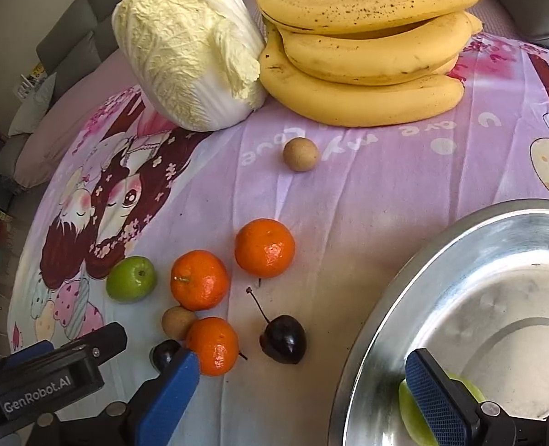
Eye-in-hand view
The depth at the cabbage near (189,45) is 6.3 in.
Measured from the camera, the green fruit near (413,420) is 3.7 in away.
The extra depth of the surface at (321,273) over the surface at (460,272) is 1.7 in.
From the viewpoint of this photo, the surface at (414,188) is 6.4 in away.
